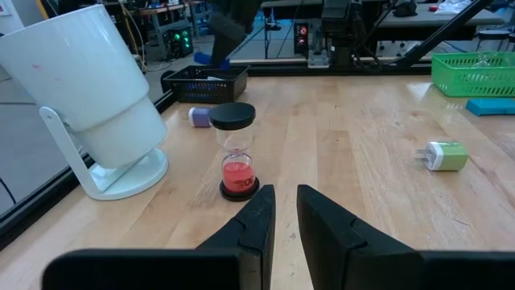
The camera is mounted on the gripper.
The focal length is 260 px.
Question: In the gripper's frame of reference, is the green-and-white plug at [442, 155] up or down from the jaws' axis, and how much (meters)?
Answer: Down: 0.05 m

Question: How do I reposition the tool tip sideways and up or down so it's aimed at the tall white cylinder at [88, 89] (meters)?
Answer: Left: 0.17 m, up: 0.03 m

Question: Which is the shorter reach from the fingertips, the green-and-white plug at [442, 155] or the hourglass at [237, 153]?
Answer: The hourglass

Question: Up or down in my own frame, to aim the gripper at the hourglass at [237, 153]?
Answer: Down

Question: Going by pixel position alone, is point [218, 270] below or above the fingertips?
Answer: Below

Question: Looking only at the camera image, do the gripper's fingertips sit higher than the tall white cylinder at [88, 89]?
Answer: No

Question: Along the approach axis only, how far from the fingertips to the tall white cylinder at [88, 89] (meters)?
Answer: 0.14 m

